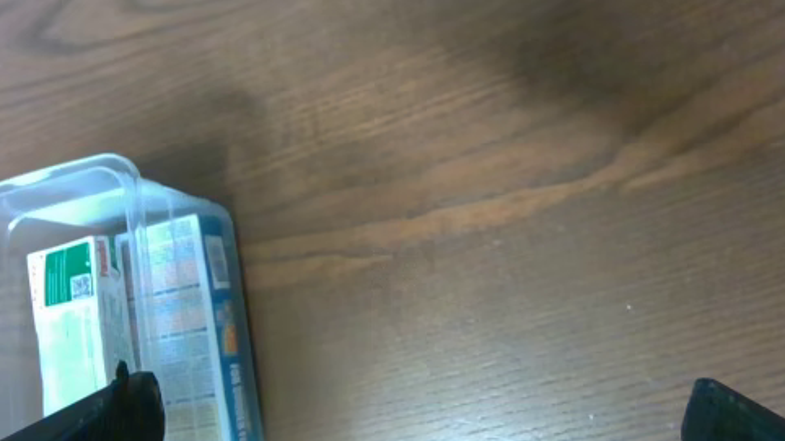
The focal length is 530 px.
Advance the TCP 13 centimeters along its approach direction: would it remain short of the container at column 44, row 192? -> Yes.
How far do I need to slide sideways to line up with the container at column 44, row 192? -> Looks like 20.6 centimeters left.
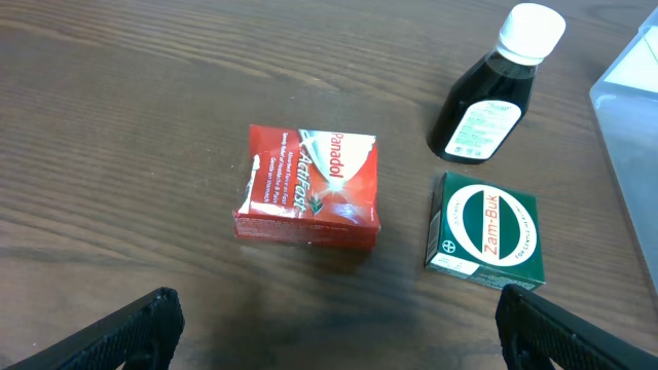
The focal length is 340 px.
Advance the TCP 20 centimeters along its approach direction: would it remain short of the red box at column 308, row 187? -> No.
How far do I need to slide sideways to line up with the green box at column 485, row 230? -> Looks like 9.3 centimeters right.
